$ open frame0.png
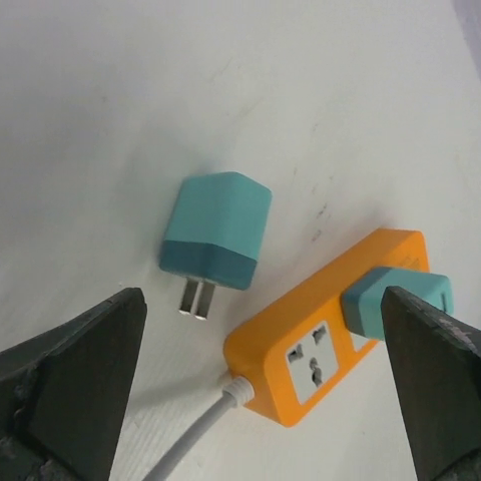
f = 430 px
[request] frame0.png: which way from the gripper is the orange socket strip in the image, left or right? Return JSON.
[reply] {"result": "right"}
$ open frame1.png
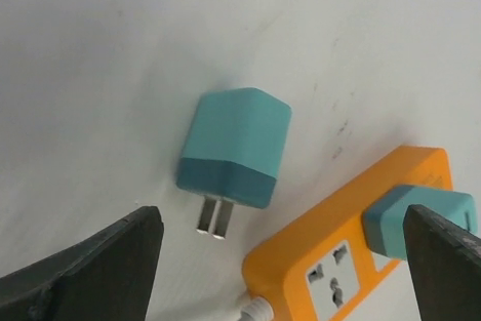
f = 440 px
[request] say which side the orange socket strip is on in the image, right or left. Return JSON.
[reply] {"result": "right"}
